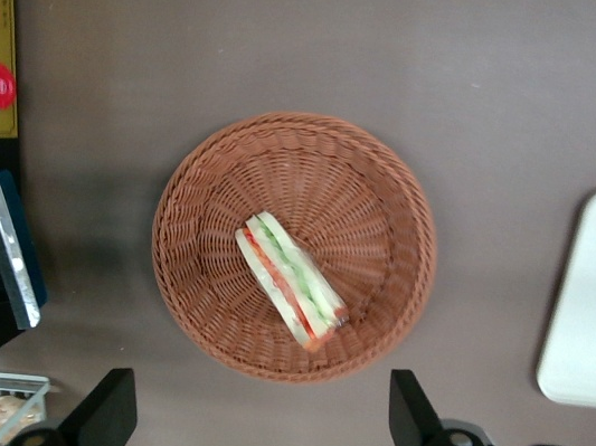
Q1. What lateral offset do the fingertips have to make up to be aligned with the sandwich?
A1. Right: 0.2 inches

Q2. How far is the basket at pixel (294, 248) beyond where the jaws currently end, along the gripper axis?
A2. 10.9 inches

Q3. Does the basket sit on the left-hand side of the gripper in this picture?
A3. No

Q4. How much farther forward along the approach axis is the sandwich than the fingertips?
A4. 10.0 inches

